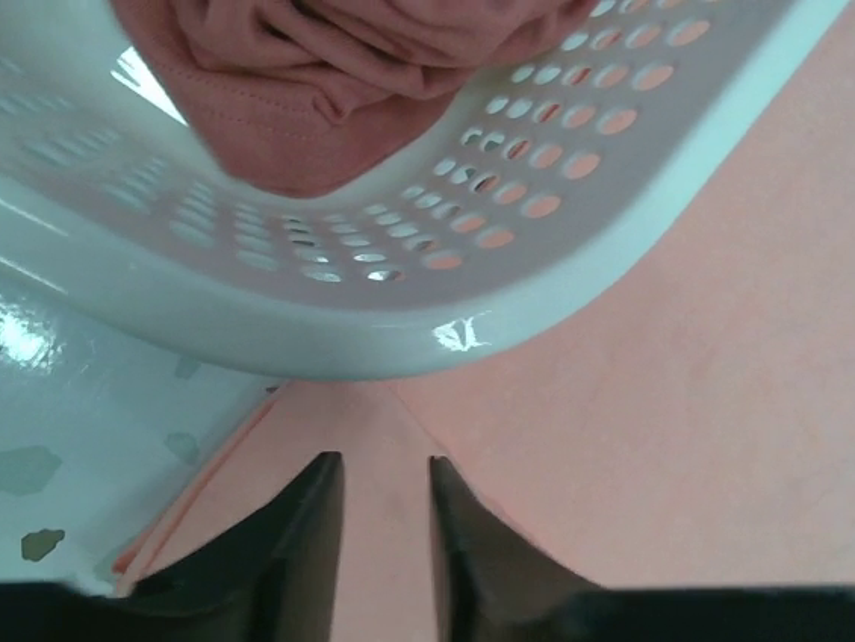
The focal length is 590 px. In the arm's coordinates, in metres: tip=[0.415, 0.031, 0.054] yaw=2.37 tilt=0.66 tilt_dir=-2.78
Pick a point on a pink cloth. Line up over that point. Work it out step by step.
Pink cloth: at (301, 91)
Spot straight below the gripper: (347, 413)
Offset right in the image ≈ -0.015 m
Offset up in the image ≈ 0.089 m
Image right, in the arm's axes = (cos(yaw), sin(yaw)) = (cos(2.37), sin(2.37)) = (-0.717, 0.697)
Image up, in the arm's axes = (-sin(yaw), cos(yaw)) = (-0.697, -0.717)
Move = offset right * image right + offset up * image up = -0.015 * (-0.717, 0.697) + 0.089 * (-0.697, -0.717) = (-0.051, -0.074) m
Target = tip + move = (0.415, 0.031) + (-0.051, -0.074) = (0.364, -0.043) m
Distance to move = sqrt((-0.051)^2 + (-0.074)^2) = 0.090 m
Already lined up (within 0.02 m)? 0.090 >= 0.02, so no
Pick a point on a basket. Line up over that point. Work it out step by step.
Basket: at (65, 173)
Spot straight below the gripper: (347, 413)
Offset right in the image ≈ -0.058 m
Offset up in the image ≈ 0.067 m
Image right, in the arm's axes = (cos(yaw), sin(yaw)) = (cos(2.37), sin(2.37)) = (-0.717, 0.697)
Image up, in the arm's axes = (-sin(yaw), cos(yaw)) = (-0.697, -0.717)
Move = offset right * image right + offset up * image up = -0.058 * (-0.717, 0.697) + 0.067 * (-0.697, -0.717) = (-0.005, -0.088) m
Target = tip + move = (0.415, 0.031) + (-0.005, -0.088) = (0.410, -0.057) m
Distance to move = sqrt((-0.005)^2 + (-0.088)^2) = 0.088 m
Already lined up (within 0.02 m)? 0.088 >= 0.02, so no
